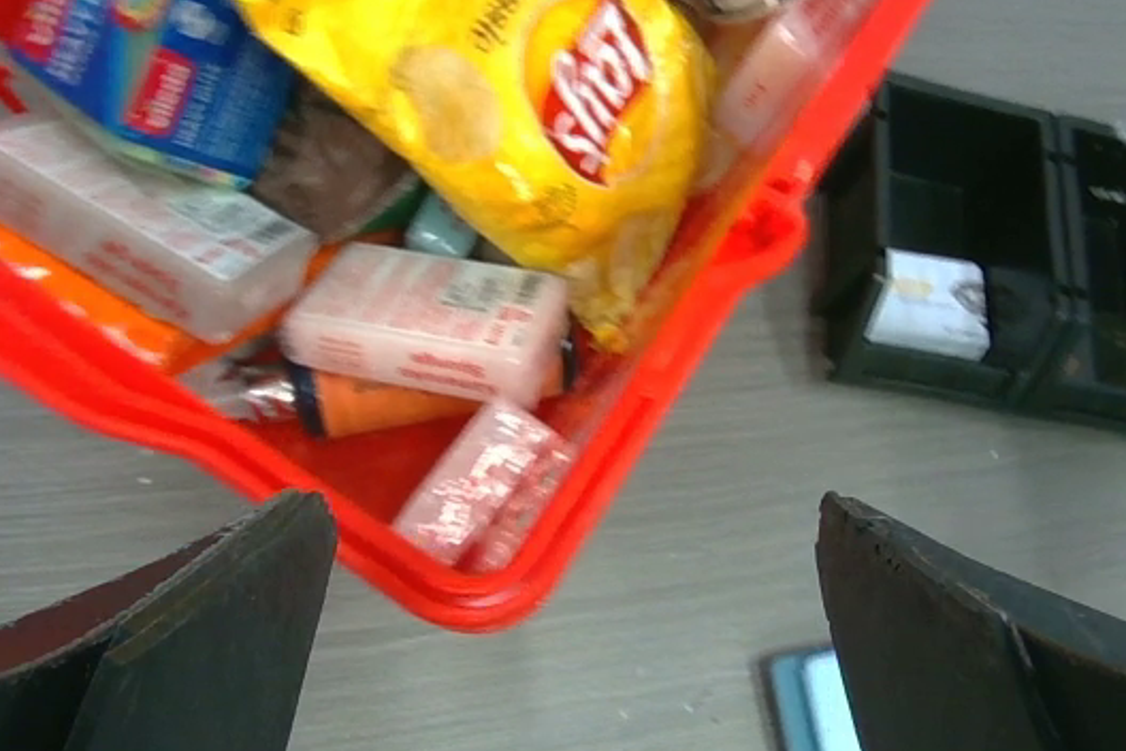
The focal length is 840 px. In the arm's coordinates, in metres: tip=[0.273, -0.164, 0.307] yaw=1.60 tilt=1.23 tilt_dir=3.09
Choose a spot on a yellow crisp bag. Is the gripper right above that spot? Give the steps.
Yellow crisp bag: at (500, 33)
Where the gripper would land: (527, 564)
Gap right in the picture ~ -0.004 m
Gap up in the picture ~ 0.228 m
Picture right, in the arm's axes = (cos(yaw), sin(yaw)) = (cos(1.60), sin(1.60)) = (-0.029, 1.000)
Picture up, in the arm's axes = (-sin(yaw), cos(yaw)) = (-1.000, -0.029)
Move = gap right * picture right + gap up * picture up = -0.004 * (-0.029, 1.000) + 0.228 * (-1.000, -0.029) = (-0.228, -0.011) m
Goal = tip + move = (0.273, -0.164) + (-0.228, -0.011) = (0.045, -0.175) m
Length of the move = sqrt((-0.228)**2 + (-0.011)**2) = 0.228 m
Lined up (within 0.02 m)? 0.228 >= 0.02, so no
